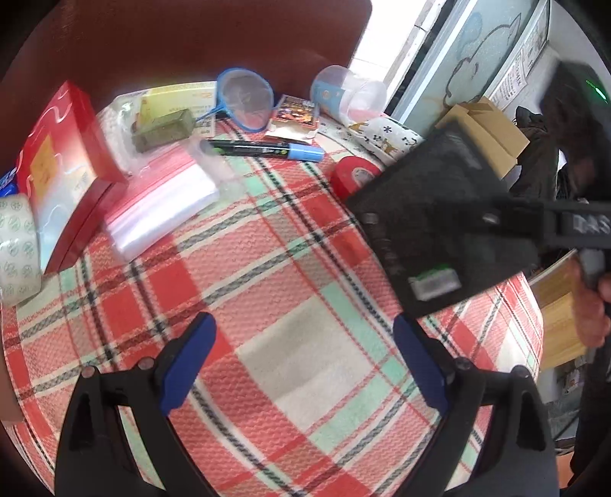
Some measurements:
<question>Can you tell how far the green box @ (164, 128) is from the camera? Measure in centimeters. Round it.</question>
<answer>15 cm.</answer>
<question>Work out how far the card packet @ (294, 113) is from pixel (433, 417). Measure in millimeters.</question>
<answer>351 mm.</answer>
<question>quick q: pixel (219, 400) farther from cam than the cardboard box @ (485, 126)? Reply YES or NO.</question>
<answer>NO.</answer>
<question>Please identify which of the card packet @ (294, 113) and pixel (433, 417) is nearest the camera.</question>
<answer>Pixel (433, 417).</answer>
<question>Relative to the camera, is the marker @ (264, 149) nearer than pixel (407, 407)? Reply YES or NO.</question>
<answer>NO.</answer>
